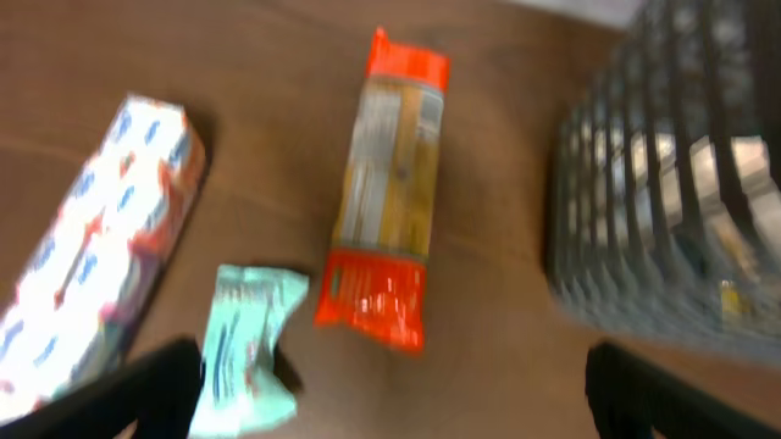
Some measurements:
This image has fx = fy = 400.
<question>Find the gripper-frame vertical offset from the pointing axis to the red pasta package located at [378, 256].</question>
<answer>down: 103 mm</answer>
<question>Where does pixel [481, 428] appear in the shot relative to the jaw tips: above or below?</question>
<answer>below</answer>
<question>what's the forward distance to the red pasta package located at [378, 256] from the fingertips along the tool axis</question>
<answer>217 mm</answer>
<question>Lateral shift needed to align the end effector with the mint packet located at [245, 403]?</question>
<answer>left: 100 mm</answer>
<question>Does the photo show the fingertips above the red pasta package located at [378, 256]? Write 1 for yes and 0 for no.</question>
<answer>0</answer>
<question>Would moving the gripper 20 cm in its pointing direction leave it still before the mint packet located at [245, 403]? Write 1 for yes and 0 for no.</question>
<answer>0</answer>
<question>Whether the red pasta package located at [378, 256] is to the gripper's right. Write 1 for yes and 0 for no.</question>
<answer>0</answer>
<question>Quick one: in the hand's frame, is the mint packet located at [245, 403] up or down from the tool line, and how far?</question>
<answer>down: 157 mm</answer>
